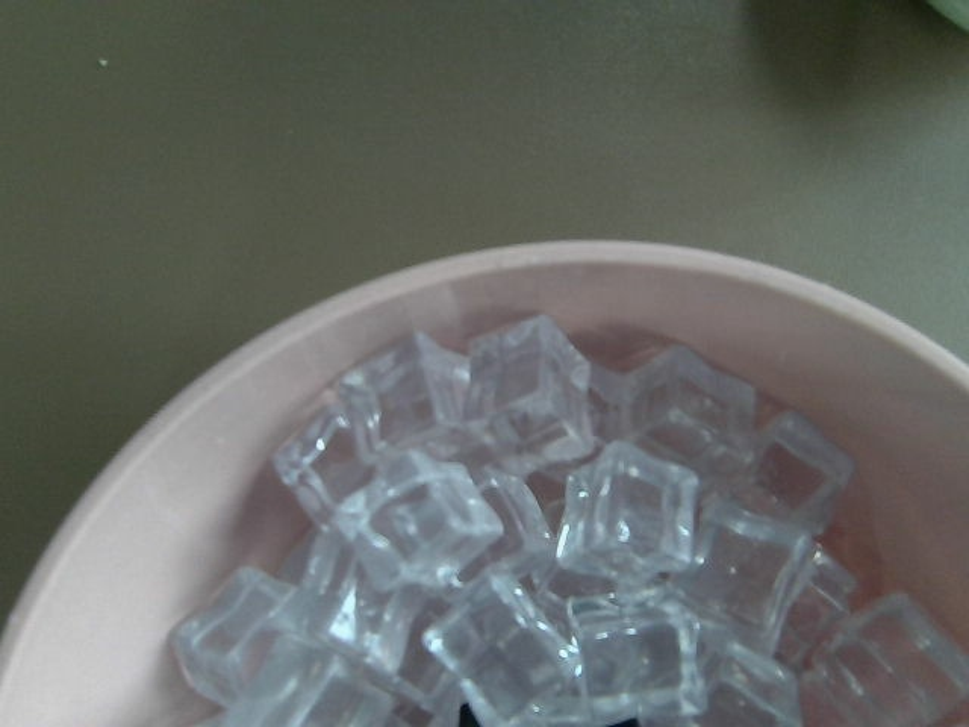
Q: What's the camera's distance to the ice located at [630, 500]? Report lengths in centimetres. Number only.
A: 15.1
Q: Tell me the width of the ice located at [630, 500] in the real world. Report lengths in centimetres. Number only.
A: 2.7
